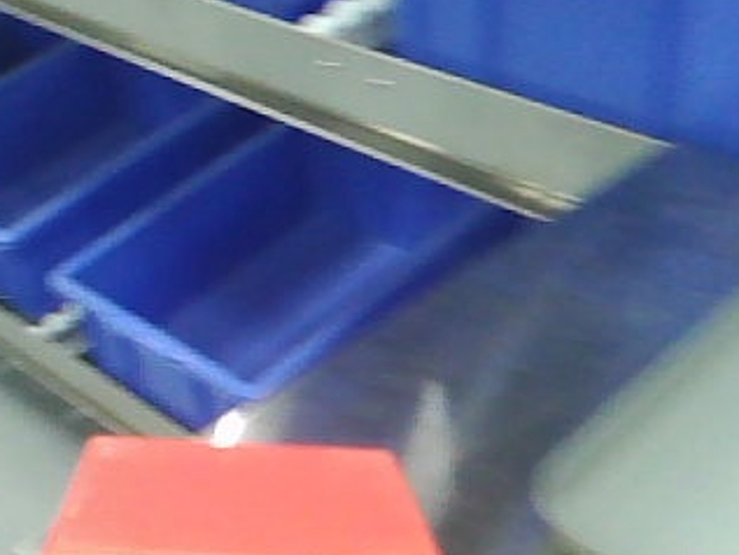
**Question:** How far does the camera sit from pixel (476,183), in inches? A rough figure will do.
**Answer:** 38

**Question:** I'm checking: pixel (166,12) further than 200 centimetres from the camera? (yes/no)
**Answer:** no

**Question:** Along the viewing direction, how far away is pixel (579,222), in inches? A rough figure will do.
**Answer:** 30

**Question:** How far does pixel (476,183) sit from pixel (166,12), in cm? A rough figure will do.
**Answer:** 35

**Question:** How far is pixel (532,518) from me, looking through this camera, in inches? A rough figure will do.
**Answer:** 21

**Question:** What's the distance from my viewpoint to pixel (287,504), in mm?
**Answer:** 106

